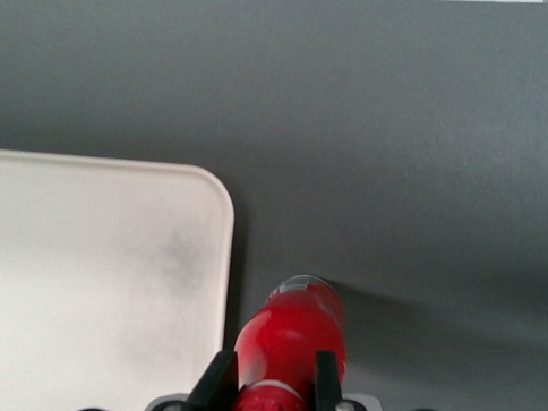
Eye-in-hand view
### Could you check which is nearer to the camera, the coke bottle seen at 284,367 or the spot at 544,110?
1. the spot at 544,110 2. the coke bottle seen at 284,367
2.

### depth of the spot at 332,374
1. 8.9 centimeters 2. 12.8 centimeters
2.

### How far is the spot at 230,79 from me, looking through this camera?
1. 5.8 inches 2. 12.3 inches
2.

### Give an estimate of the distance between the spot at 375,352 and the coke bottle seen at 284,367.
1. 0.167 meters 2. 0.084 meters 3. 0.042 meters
1.

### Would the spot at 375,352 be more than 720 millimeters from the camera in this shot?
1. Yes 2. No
2.

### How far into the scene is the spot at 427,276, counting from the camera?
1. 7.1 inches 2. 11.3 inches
2.

